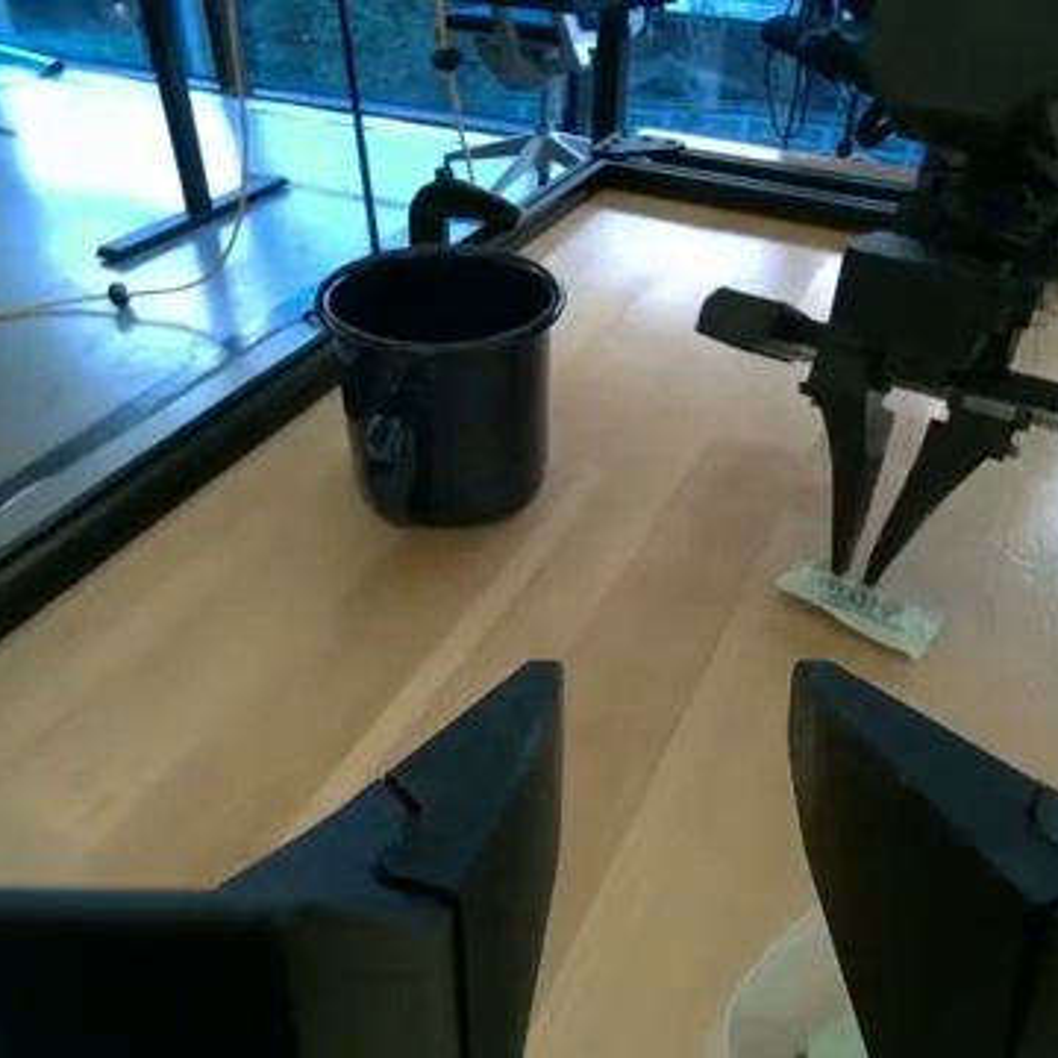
**Output the position of the black mug relative to the camera: x, y, z in mm, axes x right, y down, z forward.**
(-56, -103, 436)

**In the camera's frame, with x right, y down, z forward, what is the (x, y, z) position of the green-and-white packet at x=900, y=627 in mm?**
(133, 35, 372)

